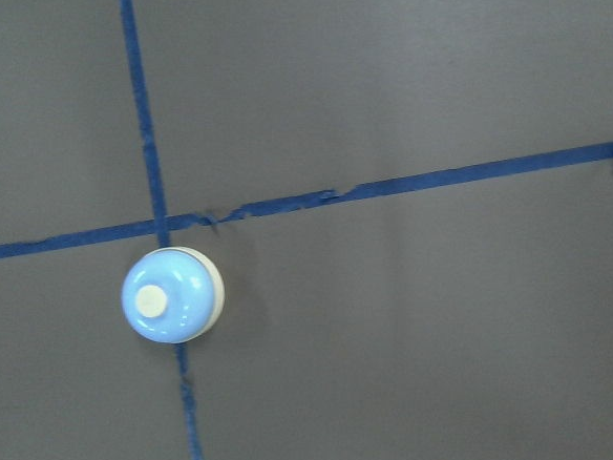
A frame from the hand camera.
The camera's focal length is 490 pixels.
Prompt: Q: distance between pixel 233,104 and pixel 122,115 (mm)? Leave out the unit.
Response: 82

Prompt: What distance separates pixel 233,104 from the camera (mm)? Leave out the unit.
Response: 336

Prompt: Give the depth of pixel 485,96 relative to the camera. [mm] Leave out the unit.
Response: 310

